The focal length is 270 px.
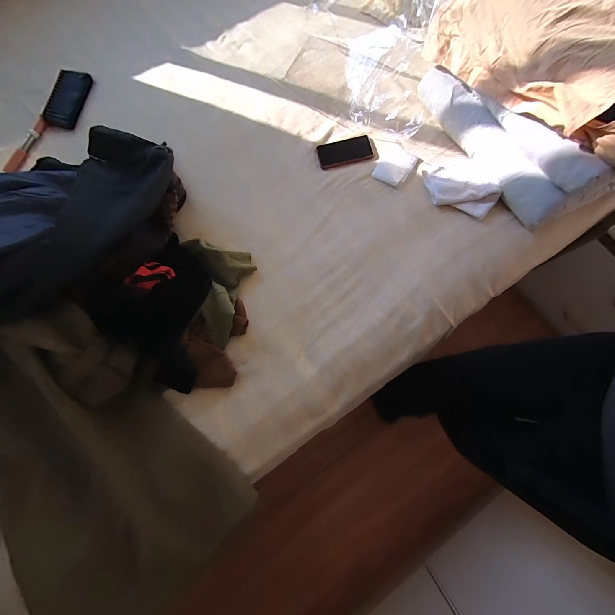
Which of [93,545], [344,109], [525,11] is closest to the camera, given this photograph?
[93,545]

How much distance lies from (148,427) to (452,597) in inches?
37.06

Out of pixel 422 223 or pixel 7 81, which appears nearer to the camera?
pixel 422 223

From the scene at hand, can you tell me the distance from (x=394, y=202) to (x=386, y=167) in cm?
11.2

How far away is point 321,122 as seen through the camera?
83.6 cm

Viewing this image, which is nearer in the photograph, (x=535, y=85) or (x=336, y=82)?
(x=535, y=85)

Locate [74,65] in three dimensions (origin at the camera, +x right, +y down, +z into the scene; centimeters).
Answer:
(-73.1, -75.7, 85.4)

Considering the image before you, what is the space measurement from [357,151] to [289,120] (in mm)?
229

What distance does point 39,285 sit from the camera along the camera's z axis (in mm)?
527

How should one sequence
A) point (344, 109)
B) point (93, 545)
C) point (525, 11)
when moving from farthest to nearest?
point (344, 109), point (525, 11), point (93, 545)

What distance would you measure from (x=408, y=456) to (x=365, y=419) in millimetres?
201

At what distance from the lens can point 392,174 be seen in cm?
78.2

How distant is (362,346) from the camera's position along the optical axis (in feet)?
2.160

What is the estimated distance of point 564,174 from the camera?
1.996 feet

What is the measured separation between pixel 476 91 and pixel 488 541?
1.263m

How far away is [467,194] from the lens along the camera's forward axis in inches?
29.30

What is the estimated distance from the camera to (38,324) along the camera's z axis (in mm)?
531

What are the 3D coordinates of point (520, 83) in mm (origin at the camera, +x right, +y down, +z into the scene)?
(474, -497, 605)

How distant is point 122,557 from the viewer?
55.3 centimetres

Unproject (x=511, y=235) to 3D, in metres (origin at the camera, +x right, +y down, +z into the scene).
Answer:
(0.540, -0.190, 0.720)

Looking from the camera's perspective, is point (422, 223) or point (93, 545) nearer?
point (93, 545)

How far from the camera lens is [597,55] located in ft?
1.767

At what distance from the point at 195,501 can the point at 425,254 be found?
2.655ft
